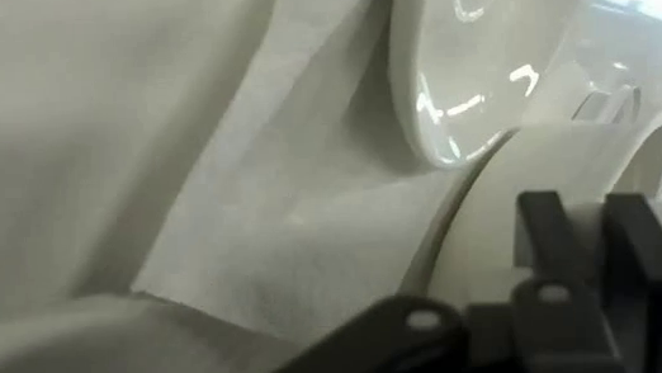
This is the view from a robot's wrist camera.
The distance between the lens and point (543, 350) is 0.113 meters.
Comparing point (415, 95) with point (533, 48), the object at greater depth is point (533, 48).
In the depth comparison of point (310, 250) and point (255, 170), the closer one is point (255, 170).
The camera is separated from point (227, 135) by 0.189 meters.
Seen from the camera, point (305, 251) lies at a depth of 0.243 meters.
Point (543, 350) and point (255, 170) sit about 0.106 meters from each other.
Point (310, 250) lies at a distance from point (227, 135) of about 0.063 meters.
